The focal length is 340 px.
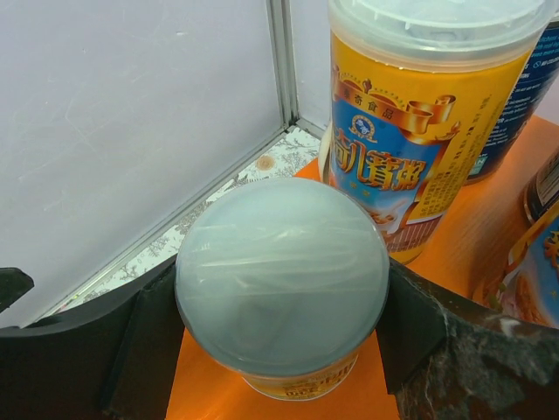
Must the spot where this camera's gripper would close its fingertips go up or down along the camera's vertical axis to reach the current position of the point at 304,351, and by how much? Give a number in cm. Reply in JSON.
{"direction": "down", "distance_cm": 2.2}

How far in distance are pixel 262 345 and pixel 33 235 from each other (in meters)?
0.569

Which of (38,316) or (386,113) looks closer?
(386,113)

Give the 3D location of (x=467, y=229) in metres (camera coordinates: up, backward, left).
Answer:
(-0.010, -0.212, -0.116)

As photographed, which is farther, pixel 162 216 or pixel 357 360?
pixel 162 216

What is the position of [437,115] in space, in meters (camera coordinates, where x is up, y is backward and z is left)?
(0.031, -0.106, -0.048)

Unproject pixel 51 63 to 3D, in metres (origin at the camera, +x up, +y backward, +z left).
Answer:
(0.185, -0.415, 0.284)

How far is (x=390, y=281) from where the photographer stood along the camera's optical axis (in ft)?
0.371

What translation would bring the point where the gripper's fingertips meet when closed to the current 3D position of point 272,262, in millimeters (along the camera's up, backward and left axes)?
(3, 36, 3)

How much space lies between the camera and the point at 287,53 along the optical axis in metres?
0.671

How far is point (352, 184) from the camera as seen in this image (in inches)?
5.78

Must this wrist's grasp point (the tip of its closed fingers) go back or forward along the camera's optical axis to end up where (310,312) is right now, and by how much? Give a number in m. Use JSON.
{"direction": "back", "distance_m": 0.044}

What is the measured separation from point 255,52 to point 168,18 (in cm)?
19.3

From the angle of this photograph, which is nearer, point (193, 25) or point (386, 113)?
point (386, 113)

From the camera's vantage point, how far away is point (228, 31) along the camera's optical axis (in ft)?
1.876

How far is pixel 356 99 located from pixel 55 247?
613 millimetres

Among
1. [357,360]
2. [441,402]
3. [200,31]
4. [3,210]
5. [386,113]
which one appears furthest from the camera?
[200,31]

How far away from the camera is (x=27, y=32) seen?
1.256 ft

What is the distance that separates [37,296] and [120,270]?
145mm

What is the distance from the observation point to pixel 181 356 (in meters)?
0.186

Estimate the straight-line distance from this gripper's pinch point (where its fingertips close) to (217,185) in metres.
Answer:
0.573

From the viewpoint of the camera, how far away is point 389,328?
0.116 meters

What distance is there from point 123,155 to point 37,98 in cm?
15.1

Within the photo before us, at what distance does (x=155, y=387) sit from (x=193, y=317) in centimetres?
2.2

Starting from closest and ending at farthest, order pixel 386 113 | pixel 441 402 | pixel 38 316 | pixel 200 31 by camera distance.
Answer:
pixel 441 402, pixel 386 113, pixel 200 31, pixel 38 316

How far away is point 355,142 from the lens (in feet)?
0.419

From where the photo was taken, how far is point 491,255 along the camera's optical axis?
20.2 centimetres
